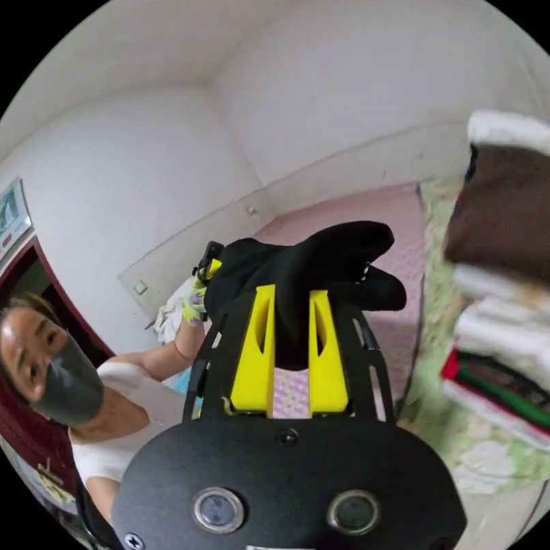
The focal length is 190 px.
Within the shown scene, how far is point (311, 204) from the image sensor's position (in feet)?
6.99

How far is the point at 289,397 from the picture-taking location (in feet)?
1.38

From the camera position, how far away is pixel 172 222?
160.1 centimetres

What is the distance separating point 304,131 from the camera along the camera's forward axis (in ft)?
5.26

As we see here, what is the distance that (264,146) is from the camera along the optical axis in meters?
1.96

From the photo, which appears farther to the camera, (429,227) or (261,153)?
(261,153)

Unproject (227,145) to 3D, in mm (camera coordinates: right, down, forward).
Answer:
(-584, -1527, 1977)

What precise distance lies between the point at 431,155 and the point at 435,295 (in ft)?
4.73

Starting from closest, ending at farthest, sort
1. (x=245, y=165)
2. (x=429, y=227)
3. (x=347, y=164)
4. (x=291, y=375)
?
1. (x=291, y=375)
2. (x=429, y=227)
3. (x=347, y=164)
4. (x=245, y=165)

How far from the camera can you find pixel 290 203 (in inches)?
90.71

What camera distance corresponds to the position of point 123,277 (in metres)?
1.30

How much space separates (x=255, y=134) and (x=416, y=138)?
1674mm

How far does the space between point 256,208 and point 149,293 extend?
149.6cm

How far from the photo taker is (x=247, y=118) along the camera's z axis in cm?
181.0

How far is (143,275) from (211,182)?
1.15 m

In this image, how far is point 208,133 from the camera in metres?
1.81

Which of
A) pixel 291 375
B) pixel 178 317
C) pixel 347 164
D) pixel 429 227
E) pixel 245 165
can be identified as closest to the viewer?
pixel 291 375

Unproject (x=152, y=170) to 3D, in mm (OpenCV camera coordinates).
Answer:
(-1137, -959, 1441)

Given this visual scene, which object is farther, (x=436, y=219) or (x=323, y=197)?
(x=323, y=197)

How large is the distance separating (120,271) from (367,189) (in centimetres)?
229.1

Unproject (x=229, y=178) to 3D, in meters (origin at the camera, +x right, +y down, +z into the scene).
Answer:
(-0.525, -1.090, 2.016)

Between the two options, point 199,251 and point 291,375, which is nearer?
point 291,375

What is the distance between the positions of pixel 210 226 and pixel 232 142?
1126 millimetres
